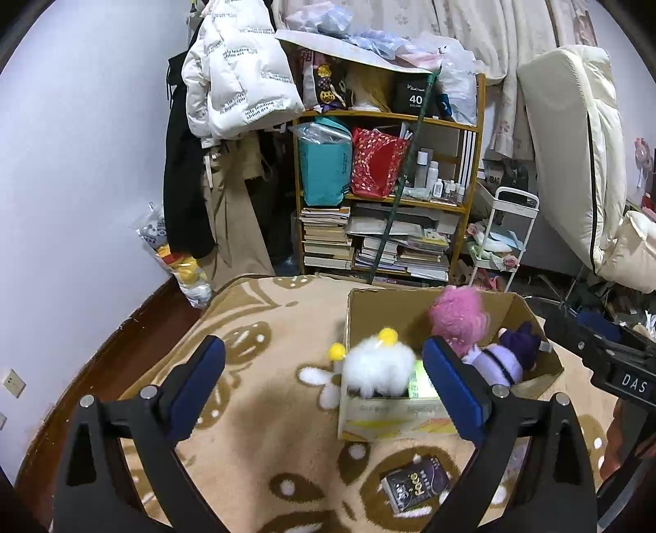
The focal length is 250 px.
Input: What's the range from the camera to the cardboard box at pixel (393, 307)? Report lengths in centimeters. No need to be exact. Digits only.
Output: 30
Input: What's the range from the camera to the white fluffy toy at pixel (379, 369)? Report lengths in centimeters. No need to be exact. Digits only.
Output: 17
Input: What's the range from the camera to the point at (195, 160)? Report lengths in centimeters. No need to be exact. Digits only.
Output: 74
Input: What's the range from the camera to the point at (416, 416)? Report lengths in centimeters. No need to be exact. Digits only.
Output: 18
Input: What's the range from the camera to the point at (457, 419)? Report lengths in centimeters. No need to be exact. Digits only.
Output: 7
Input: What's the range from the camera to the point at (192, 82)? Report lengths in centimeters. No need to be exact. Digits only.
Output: 52
